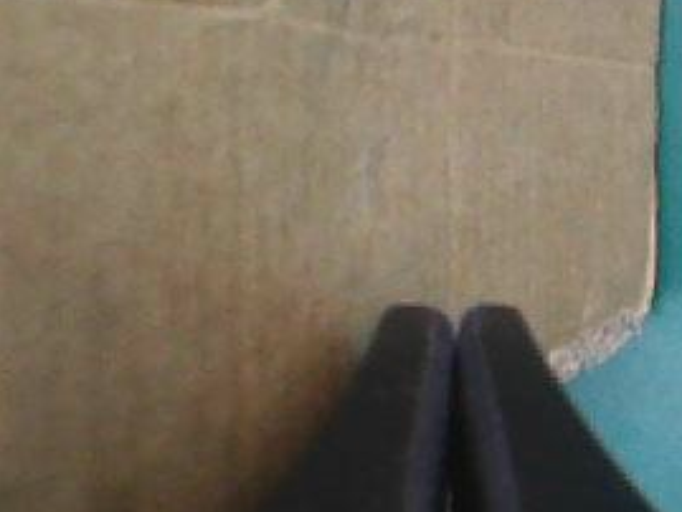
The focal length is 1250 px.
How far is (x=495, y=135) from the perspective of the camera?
16.2 cm

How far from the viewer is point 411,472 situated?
0.091 m

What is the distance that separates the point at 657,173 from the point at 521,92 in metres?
0.076

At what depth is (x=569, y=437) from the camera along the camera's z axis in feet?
0.312

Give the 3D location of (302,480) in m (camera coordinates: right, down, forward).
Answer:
(-0.002, 0.015, 0.090)

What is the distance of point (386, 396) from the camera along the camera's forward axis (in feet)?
0.332

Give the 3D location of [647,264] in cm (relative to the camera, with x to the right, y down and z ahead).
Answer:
(5.8, 0.2, 23.5)

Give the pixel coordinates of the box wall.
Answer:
[239,29]

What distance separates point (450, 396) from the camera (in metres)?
0.104

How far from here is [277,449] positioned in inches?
4.83

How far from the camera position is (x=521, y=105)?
16.9 cm

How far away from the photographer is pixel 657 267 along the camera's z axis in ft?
0.780
